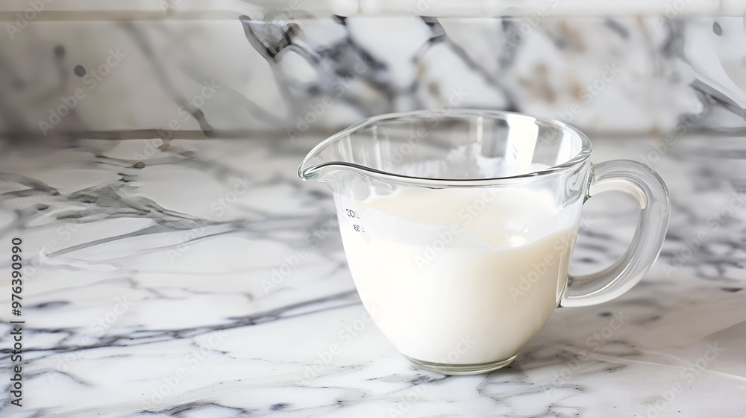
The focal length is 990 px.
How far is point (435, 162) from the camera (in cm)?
52.1
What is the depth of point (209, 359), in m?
0.450
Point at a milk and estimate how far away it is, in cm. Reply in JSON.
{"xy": [460, 268], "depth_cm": 40.4}
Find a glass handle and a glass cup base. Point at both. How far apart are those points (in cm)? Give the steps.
Glass handle: pixel (641, 239), depth ≈ 44.2 cm
Glass cup base: pixel (462, 366), depth ≈ 43.1 cm
Difference across the image ≈ 9.8 cm
Depth difference = 44.2 - 43.1 = 1.1 cm
Straight-line distance = √(difference across the image² + depth difference²) = √(9.8² + 1.1²) = 9.9 cm
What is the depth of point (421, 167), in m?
0.517
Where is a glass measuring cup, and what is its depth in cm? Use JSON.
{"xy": [474, 226], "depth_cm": 43.2}
